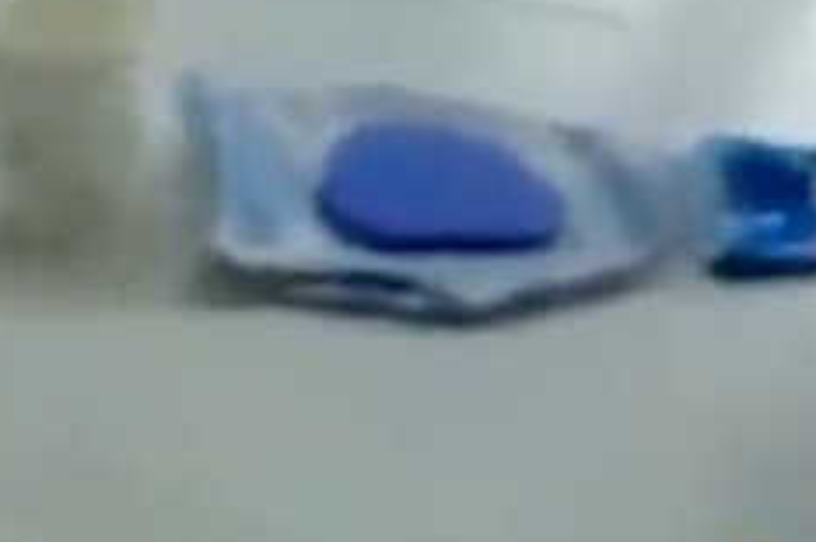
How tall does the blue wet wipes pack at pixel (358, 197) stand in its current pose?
Its top is 2.3cm up.
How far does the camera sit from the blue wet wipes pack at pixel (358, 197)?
The camera is 29.1cm from the blue wet wipes pack at pixel (358, 197).
